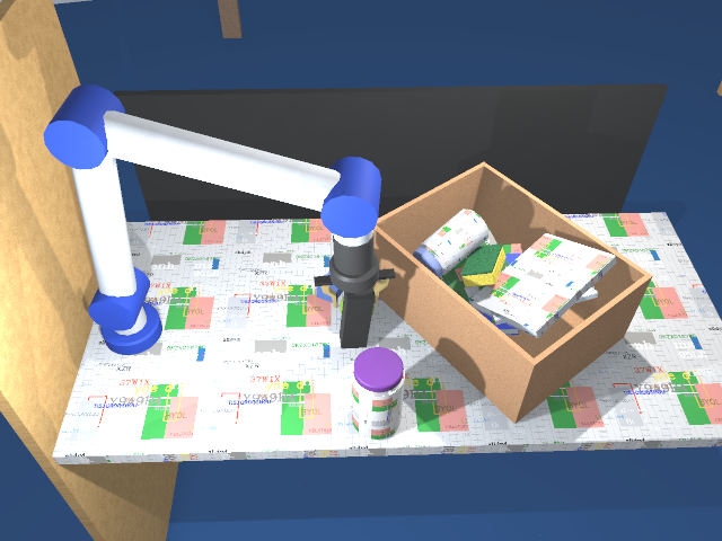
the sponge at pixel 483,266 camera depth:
1.15 m.
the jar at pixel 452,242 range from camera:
1.16 m.
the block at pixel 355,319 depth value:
1.15 m.
